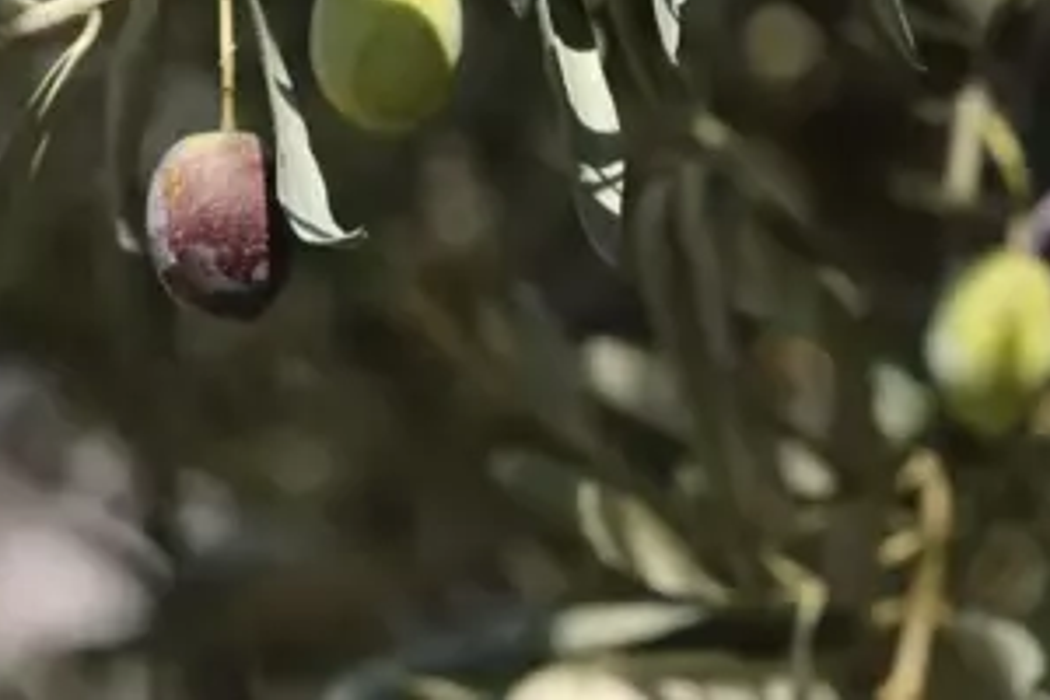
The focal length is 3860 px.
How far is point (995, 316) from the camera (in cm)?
44.8
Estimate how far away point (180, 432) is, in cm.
58.5
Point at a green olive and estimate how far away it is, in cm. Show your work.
Position in the image: (999, 341)
Edge pixels: (971, 428), (1027, 253)
Span in pixels = √((1027 - 971)² + (428 - 253)²) = 184 px
Physical span ≈ 2.1 cm
Depth = focal length × physical span / span in pixels = 3860 × 2.1 / 184 = 44.1 cm
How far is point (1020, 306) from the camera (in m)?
0.447
